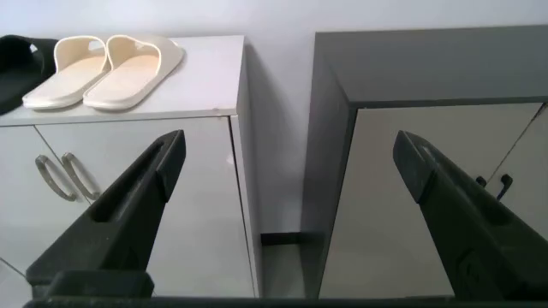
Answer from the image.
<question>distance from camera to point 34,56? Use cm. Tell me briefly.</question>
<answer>About 48.6 centimetres from the camera.</answer>
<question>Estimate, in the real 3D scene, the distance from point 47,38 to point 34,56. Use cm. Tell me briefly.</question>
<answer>approx 5.5 centimetres</answer>
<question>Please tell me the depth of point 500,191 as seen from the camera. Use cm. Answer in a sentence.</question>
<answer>The camera is 49.4 centimetres from point 500,191.</answer>
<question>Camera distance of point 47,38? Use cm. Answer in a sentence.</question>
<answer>It's 51.9 centimetres away.</answer>
